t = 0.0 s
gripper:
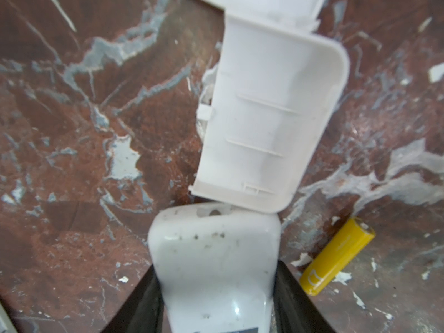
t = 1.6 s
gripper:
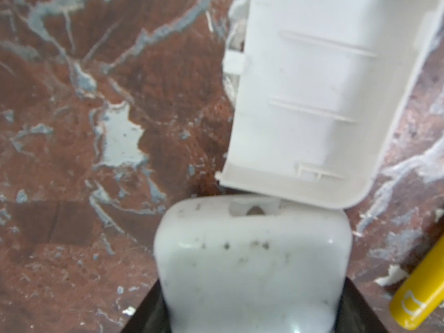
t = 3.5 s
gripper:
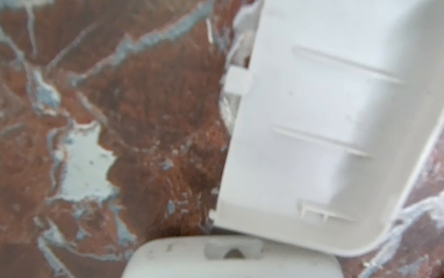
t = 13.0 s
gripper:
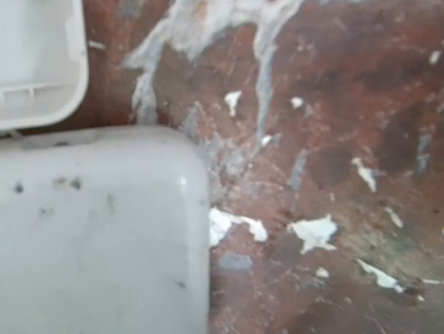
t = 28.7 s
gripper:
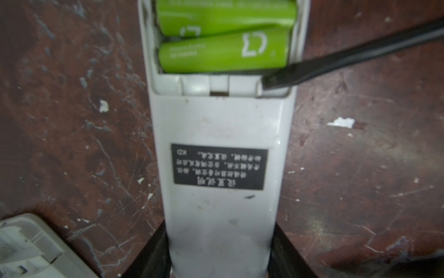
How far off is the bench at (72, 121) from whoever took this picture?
8.3 centimeters

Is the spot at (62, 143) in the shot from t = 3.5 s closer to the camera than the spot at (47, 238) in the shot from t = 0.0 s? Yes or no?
yes

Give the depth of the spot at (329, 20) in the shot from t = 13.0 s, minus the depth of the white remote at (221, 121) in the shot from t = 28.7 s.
4.2 centimeters

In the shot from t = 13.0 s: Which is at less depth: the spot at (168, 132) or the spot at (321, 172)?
the spot at (168, 132)

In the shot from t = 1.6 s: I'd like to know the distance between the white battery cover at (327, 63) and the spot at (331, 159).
2.4 centimeters

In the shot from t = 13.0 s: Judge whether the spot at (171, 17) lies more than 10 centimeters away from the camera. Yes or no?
no

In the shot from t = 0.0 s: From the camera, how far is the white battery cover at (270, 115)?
6.7 centimeters

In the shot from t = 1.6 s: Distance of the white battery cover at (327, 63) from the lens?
6.1 centimeters

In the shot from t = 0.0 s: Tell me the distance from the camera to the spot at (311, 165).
7.7 centimeters

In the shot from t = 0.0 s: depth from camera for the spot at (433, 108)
6.5 centimeters

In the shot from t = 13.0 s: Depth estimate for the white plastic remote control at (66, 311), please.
7.9 centimeters

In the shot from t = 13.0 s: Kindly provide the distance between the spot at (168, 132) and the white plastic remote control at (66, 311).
3.7 centimeters

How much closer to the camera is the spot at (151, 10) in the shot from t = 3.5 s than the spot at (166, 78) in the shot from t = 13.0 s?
2.3 centimeters

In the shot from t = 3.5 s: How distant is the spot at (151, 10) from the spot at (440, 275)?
9.7 centimeters

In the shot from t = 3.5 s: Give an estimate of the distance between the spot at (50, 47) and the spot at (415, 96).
7.6 centimeters

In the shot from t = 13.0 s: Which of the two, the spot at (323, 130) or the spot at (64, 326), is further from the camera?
the spot at (323, 130)

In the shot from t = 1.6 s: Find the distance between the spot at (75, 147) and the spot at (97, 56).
3.0 centimeters

